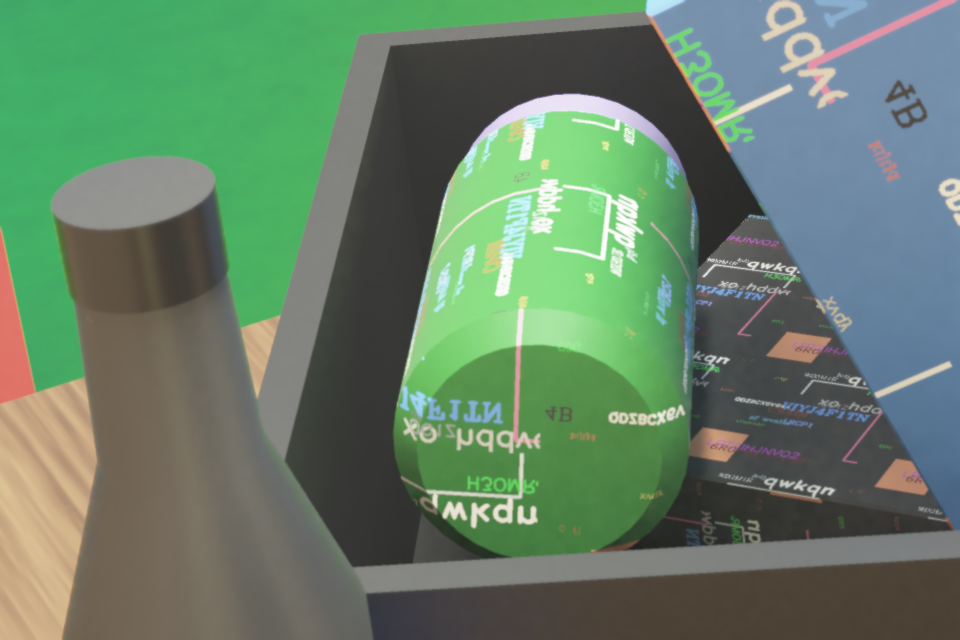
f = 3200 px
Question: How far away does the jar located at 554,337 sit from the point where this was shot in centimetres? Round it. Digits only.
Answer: 71

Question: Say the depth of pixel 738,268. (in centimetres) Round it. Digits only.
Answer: 87

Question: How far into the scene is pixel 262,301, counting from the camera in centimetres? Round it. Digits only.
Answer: 270

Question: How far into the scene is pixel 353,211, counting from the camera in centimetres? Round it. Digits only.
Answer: 83

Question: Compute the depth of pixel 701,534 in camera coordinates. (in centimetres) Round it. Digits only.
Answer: 79

